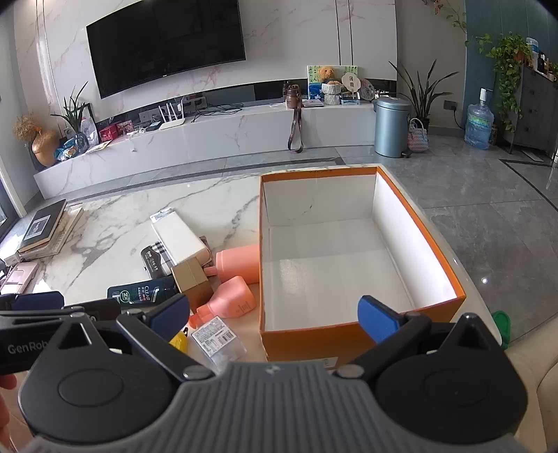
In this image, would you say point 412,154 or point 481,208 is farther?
point 412,154

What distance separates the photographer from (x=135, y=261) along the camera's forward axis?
1.535 ft

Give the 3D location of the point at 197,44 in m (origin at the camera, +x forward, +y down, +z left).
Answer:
(1.389, -1.305, 0.521)

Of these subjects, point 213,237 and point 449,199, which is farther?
point 449,199

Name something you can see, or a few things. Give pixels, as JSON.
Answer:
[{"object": "empty orange box", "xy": [314, 338]}, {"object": "beige cushion", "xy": [537, 369]}]

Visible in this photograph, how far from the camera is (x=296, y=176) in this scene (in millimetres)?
439

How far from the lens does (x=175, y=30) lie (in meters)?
1.293

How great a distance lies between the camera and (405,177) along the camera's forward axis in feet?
4.519

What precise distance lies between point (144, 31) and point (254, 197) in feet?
5.716

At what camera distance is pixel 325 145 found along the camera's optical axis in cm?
175.7

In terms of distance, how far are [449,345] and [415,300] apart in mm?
317

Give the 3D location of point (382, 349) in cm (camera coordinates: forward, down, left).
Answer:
(6.6, 3.3, -3.1)

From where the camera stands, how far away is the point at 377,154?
1629 mm

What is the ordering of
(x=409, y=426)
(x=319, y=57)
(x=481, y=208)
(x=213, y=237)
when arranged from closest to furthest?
(x=409, y=426) < (x=213, y=237) < (x=481, y=208) < (x=319, y=57)

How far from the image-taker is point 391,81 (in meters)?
1.634

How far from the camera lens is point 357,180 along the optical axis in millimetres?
447

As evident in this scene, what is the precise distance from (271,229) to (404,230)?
0.241m

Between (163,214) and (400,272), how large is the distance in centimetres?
49.6
